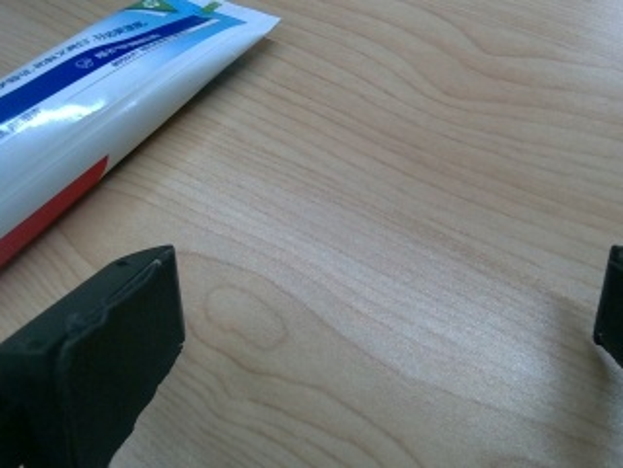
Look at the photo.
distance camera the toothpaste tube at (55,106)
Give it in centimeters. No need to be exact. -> 13 cm
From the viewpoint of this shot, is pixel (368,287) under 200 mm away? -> Yes
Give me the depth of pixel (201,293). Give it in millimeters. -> 119 mm
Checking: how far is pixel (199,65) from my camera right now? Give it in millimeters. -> 143 mm
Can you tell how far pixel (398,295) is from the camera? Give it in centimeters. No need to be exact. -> 11 cm
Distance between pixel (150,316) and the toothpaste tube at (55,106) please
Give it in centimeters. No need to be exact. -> 8 cm
